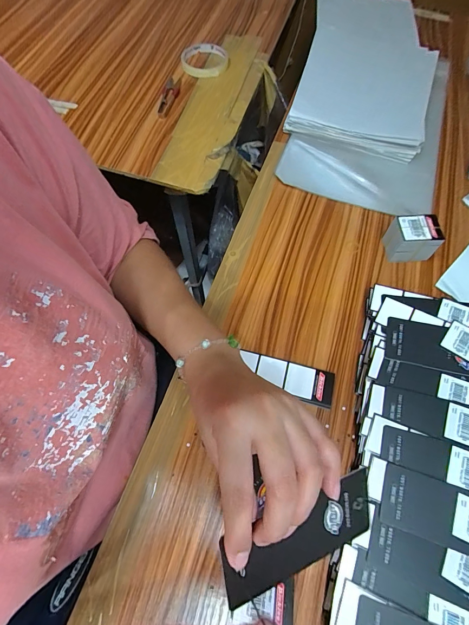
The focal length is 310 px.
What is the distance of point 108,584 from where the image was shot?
27.9 centimetres

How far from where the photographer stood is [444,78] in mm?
600

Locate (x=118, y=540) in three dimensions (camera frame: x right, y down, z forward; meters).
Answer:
(-0.108, 0.212, 0.293)

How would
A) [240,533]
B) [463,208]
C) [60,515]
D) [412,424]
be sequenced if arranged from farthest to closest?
[463,208], [412,424], [60,515], [240,533]

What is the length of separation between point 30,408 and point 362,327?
34.0 cm

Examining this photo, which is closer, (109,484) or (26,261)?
(26,261)

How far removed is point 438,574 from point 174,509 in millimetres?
228

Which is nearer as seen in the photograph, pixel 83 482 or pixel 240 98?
pixel 83 482

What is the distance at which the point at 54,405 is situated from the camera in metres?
0.205

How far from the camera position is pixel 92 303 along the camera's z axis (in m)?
0.222

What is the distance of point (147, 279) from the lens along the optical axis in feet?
1.018

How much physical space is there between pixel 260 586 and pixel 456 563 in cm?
18.6

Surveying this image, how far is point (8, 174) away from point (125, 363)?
0.472 feet

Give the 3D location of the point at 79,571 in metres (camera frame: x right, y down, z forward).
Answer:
(-0.171, 0.287, 0.349)

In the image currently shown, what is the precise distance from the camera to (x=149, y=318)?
0.973ft

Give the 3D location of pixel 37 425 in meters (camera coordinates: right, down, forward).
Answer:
(-0.126, 0.072, 0.201)

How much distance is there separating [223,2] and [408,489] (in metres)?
1.038

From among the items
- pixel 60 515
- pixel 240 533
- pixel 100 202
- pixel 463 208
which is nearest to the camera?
pixel 240 533

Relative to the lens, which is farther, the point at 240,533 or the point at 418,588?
the point at 418,588

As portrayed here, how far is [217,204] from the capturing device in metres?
0.657

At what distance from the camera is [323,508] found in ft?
0.665

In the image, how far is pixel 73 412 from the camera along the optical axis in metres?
0.218

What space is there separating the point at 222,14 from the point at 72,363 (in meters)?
0.878
